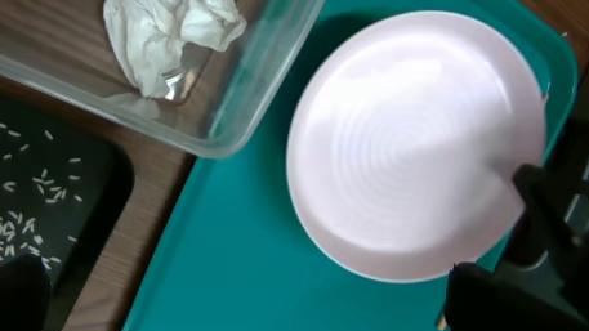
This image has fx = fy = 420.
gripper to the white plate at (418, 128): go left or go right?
I'd say right.

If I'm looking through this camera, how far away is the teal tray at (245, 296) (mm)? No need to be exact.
Around 322 millimeters.

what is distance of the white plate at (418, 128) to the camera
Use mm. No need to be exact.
Roughly 323 millimeters from the viewpoint.

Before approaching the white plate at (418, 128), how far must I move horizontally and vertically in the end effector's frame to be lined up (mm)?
Go 131 millimeters to the right and 68 millimeters down.

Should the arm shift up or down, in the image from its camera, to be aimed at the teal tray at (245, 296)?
It's down.

